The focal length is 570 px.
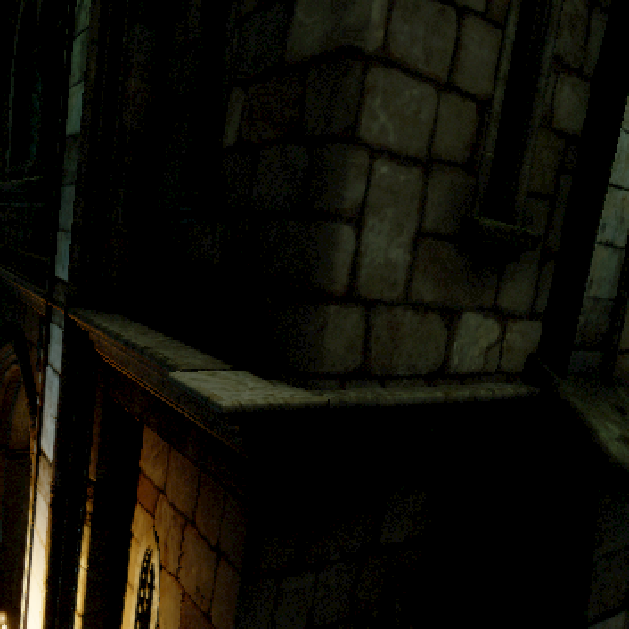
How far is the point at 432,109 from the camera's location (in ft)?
8.16

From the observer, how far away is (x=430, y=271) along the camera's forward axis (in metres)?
2.67

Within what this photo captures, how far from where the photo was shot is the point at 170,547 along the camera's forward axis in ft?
10.6

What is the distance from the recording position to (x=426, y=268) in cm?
265

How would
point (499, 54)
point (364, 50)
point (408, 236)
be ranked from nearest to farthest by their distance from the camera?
point (364, 50), point (408, 236), point (499, 54)

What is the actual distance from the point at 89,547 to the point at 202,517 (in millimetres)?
1249

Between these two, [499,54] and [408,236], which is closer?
[408,236]

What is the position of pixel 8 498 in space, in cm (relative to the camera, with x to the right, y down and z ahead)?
(-380, 228, 650)

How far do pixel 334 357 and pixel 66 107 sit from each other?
276 cm

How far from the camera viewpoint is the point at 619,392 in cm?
353

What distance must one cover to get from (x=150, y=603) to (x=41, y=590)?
2.78 ft

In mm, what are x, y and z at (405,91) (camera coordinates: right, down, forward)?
(340, -883, 2377)

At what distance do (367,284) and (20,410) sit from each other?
5476mm

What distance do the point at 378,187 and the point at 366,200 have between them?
0.25 ft

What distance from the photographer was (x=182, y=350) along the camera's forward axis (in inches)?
105

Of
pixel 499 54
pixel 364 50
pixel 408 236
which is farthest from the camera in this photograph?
pixel 499 54

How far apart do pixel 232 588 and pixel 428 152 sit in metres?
2.22

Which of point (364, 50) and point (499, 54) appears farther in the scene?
point (499, 54)

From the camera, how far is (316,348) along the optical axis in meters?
2.31

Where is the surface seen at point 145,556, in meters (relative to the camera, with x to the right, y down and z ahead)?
(-1.10, 1.56, 3.50)

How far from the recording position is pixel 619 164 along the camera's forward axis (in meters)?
3.32

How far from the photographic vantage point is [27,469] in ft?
22.0
